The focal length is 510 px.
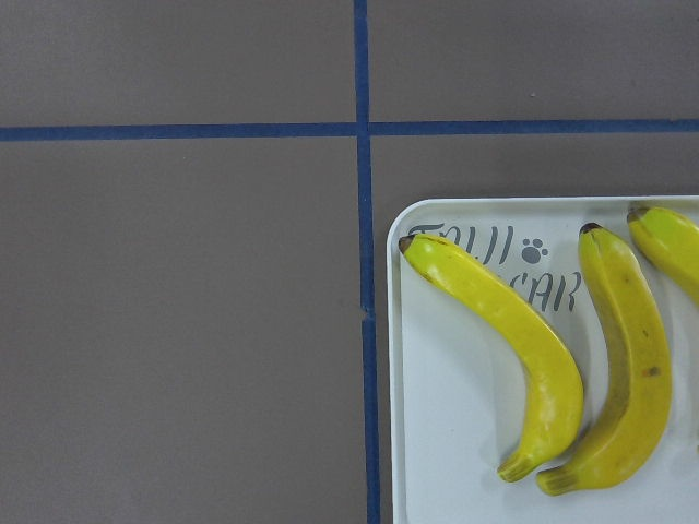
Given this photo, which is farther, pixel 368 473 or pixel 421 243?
pixel 368 473

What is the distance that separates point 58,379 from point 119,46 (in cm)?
24.5

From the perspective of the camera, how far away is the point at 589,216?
38.2 centimetres

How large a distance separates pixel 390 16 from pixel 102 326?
310 millimetres

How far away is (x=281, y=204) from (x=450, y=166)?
12.9 centimetres

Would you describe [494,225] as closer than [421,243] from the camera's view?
No

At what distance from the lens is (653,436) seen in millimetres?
354

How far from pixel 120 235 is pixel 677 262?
0.397 meters

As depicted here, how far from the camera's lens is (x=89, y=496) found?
36.9cm

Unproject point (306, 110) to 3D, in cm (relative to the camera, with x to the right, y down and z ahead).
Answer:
(-3.2, -11.3, 37.3)

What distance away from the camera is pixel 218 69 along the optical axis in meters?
0.369

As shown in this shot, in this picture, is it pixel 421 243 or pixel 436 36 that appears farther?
pixel 436 36

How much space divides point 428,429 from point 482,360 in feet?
0.212

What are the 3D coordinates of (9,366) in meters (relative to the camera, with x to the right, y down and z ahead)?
(-0.246, 0.073, 0.365)

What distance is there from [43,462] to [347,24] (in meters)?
0.389

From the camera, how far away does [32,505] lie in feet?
1.203

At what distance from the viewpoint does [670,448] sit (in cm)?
38.8

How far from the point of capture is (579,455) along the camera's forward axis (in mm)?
360

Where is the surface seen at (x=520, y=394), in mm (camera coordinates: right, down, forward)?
(128, 97, 381)

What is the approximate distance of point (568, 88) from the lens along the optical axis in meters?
0.381

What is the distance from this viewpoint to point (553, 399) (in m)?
0.354
